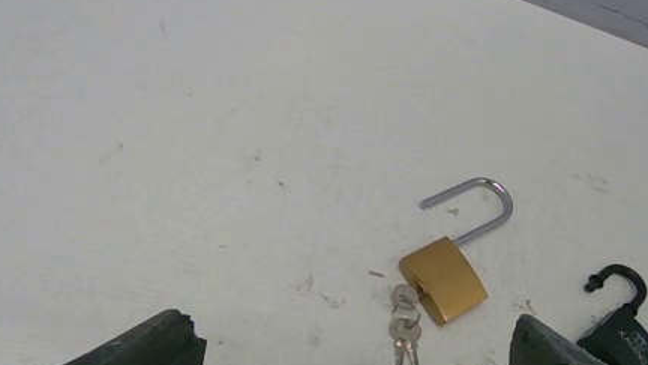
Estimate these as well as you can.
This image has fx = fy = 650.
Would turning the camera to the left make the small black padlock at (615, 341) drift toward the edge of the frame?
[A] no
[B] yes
B
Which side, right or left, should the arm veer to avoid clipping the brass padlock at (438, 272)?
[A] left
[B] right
A
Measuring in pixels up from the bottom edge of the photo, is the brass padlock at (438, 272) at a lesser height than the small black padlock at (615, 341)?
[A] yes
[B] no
B
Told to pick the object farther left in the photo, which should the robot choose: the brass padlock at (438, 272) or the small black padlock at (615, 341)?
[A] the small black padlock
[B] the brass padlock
B
